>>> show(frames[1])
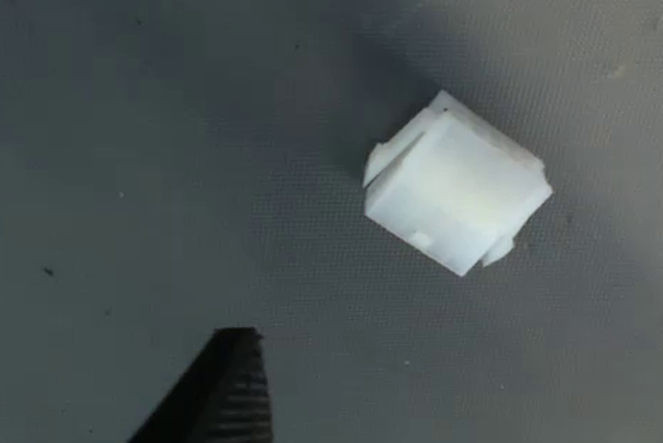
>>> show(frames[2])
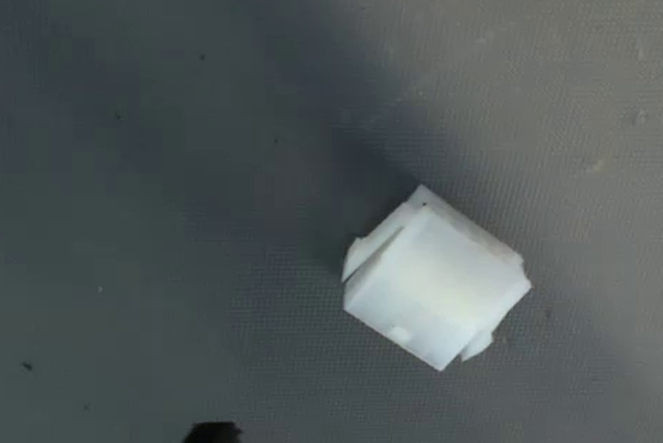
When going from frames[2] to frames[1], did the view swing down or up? down
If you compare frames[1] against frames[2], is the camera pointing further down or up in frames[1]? down
